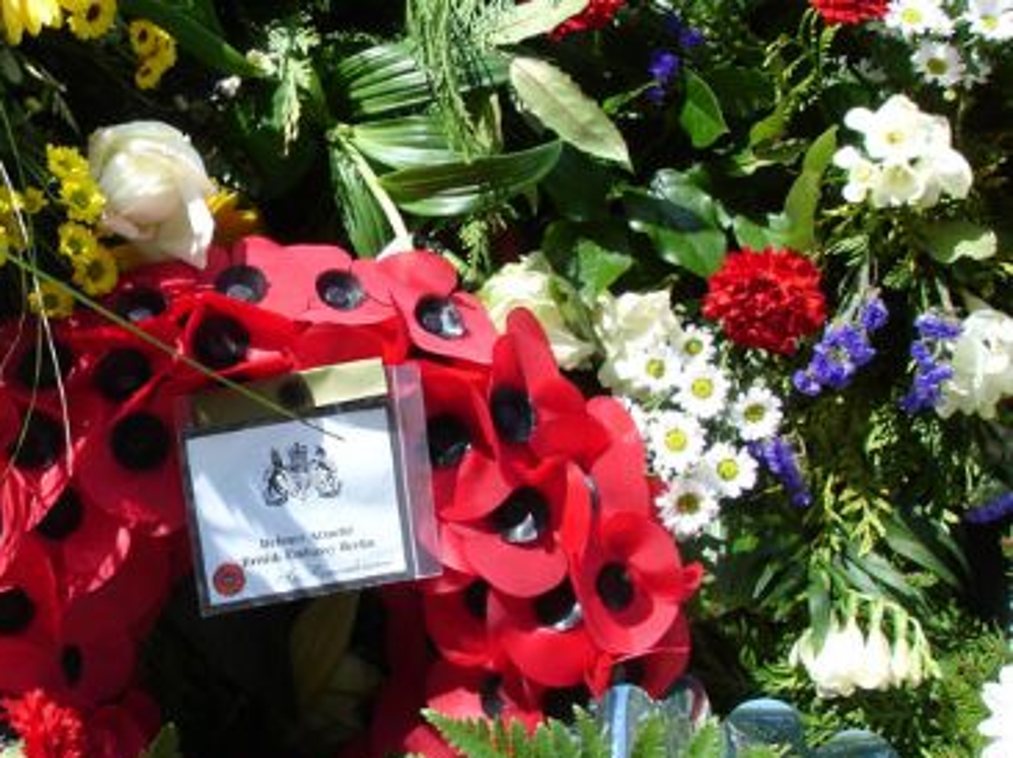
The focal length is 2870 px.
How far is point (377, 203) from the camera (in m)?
1.59
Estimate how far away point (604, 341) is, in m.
1.59
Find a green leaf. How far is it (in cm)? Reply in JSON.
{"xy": [469, 181], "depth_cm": 157.0}
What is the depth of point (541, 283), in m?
1.56
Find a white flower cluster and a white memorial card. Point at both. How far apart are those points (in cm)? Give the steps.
White flower cluster: pixel (685, 408), depth ≈ 155.5 cm
White memorial card: pixel (303, 504), depth ≈ 146.2 cm
Difference in the image plane ≈ 21.3 cm
Depth difference = 155.5 − 146.2 = 9.3 cm
Total distance = √(difference in the image plane² + depth difference²) = √(21.3² + 9.3²) = 23.2 cm
